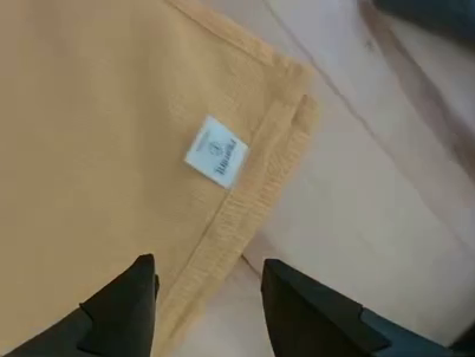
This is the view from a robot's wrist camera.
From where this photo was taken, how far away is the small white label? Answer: 8.3 inches.
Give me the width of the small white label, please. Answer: 1.1 inches.
